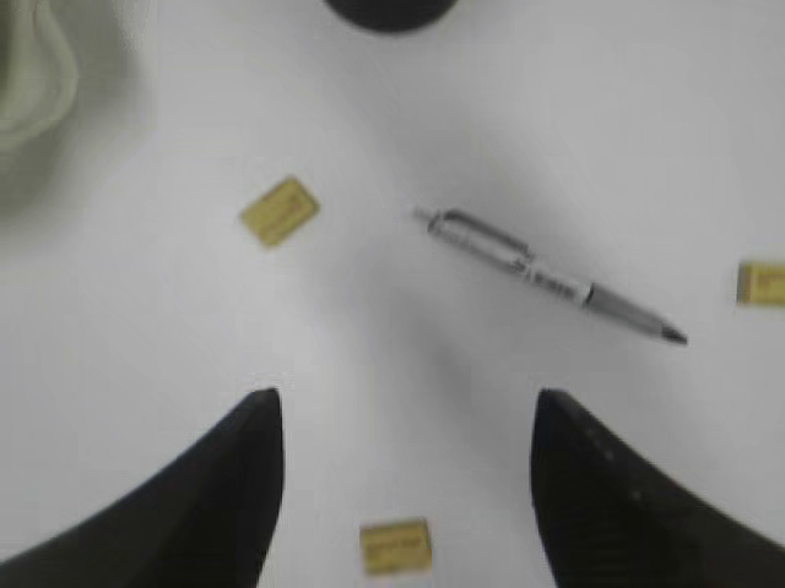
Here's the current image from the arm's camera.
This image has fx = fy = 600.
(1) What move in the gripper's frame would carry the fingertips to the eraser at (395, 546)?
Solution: Left by 0.002 m / down by 0.167 m / forward by 0.135 m.
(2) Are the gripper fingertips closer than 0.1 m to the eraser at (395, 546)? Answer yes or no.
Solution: No.
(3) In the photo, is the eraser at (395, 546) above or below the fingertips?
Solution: Below.
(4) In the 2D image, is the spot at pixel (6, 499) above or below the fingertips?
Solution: Below.
